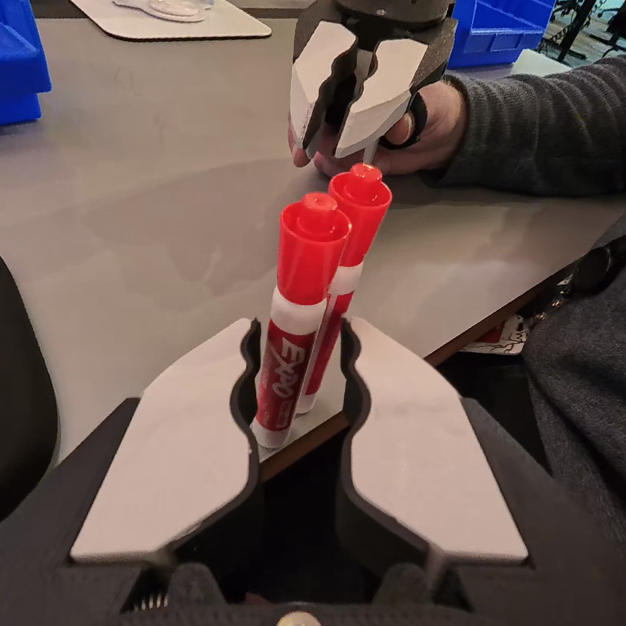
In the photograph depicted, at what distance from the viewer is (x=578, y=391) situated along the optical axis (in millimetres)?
250

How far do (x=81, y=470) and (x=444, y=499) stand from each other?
2.58 inches

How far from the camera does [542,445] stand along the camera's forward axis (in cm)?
25.2

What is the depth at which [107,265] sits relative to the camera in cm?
24.4

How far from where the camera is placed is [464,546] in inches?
2.34

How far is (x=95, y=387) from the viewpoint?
187 millimetres

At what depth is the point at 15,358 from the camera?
6.71 inches

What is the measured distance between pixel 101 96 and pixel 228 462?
425 mm

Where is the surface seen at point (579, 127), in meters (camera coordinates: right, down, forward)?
(0.231, -0.157, 0.383)

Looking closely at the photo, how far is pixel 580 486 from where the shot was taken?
0.738 ft

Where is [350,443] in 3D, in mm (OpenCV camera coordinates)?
(7, 27, 79)

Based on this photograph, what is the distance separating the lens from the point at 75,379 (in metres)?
0.19

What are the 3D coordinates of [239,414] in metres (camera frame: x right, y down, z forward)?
(-0.016, 0.023, 0.085)

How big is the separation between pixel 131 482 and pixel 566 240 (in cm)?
40.4

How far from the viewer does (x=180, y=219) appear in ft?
0.94
